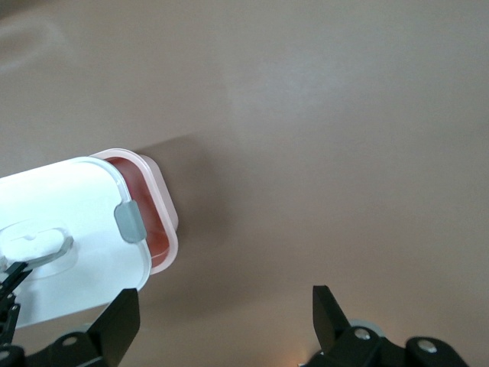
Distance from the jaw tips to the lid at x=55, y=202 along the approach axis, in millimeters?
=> 311 mm
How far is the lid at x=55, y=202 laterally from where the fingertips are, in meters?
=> 0.292 m left
